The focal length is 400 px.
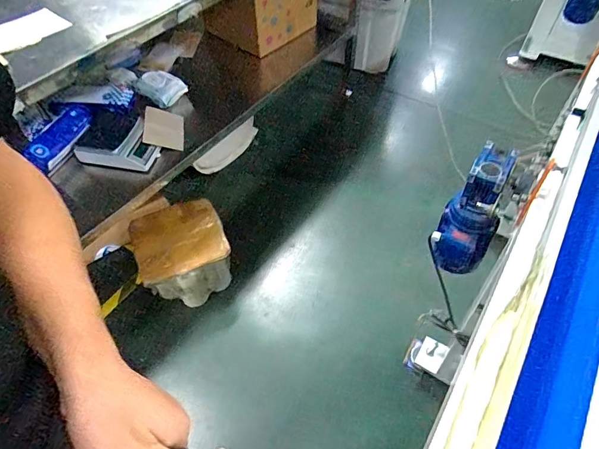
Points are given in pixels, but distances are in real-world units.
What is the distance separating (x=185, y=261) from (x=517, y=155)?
3.120ft

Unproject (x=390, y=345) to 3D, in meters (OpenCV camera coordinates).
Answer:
(0.302, 0.400, 1.330)

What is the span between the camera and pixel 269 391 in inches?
51.21

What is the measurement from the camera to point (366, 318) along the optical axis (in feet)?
4.597

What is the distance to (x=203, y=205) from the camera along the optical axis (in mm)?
1375

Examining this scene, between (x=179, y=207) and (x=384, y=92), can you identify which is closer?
(x=179, y=207)

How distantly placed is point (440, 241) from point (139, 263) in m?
0.897

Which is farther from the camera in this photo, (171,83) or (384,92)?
(384,92)

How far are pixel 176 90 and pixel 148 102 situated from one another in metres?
0.109

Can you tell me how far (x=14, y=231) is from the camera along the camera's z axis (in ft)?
1.002

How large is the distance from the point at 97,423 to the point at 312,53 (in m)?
1.707

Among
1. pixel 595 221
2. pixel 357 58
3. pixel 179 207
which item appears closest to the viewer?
pixel 595 221

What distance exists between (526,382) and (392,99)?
172.4cm

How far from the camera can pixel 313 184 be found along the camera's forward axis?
181.5 centimetres

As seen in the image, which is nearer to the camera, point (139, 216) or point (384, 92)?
point (139, 216)

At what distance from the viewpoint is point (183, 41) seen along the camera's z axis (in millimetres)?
1611

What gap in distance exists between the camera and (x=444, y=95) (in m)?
2.168

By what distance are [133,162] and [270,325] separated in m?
0.699

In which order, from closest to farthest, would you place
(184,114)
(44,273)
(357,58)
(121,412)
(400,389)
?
(121,412) → (44,273) → (400,389) → (184,114) → (357,58)

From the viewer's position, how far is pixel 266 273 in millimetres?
1550

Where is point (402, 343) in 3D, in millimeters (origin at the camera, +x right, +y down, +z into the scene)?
(339, 391, 1322)

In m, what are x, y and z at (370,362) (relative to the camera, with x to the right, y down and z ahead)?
(0.232, 0.454, 1.316)

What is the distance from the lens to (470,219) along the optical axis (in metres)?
0.918
